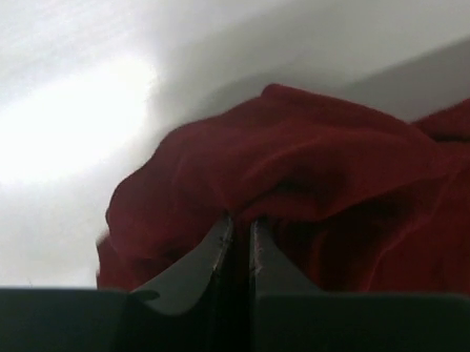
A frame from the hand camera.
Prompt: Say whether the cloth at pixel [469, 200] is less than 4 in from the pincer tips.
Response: no

